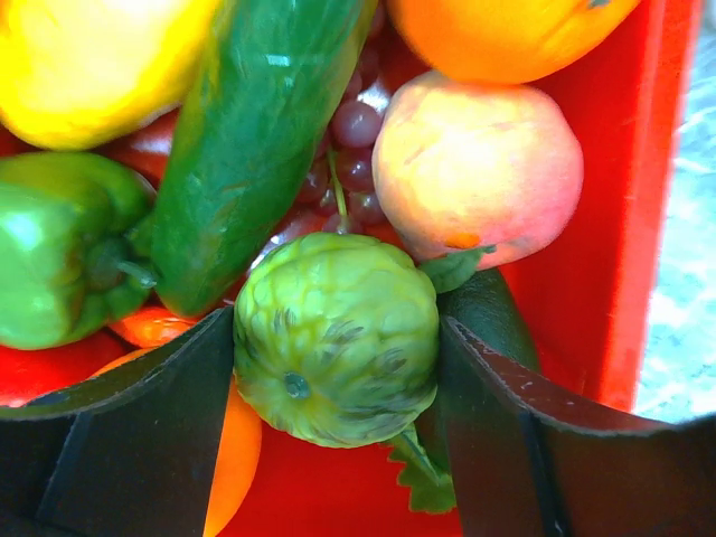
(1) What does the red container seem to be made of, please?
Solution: Probably plastic.
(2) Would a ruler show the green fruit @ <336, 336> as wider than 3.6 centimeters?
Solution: yes
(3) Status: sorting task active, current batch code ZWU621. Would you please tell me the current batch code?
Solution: ZWU621
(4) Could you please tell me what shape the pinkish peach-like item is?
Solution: It is roughly round, like a slightly uneven ball.
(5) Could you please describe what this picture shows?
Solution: A gripper with two dark fingers is holding a bumpy green fruit-like item above a red container of assorted fruits and vegetables, some of which may be artificial.
